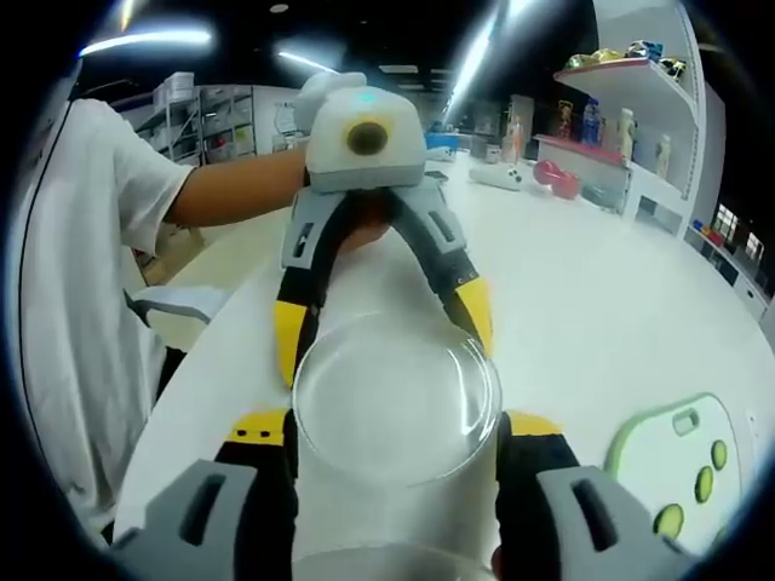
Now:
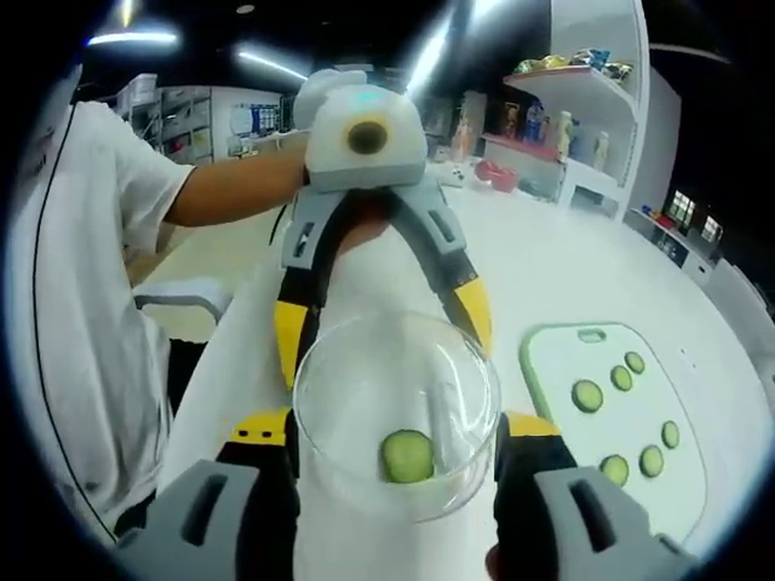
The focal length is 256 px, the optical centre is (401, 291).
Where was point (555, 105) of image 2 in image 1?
[610, 105]
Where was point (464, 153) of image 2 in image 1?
[517, 153]
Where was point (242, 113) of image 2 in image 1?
[286, 112]
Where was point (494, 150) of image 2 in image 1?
[550, 152]
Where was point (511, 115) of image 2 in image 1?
[565, 114]
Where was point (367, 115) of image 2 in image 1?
moved
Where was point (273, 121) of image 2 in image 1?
hidden
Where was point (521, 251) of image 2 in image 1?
[602, 281]
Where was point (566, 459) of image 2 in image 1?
on the gripper
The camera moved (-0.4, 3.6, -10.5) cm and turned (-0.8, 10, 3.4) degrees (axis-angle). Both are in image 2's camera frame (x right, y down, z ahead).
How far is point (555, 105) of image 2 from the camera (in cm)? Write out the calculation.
Same point in image 1: (610, 105)
Lens distortion: too large to triangulate
Depth ≈ 86.9 cm
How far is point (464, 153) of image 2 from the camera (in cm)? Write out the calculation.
Same point in image 1: (517, 153)
Lens distortion: too large to triangulate
Depth ≈ 108.2 cm
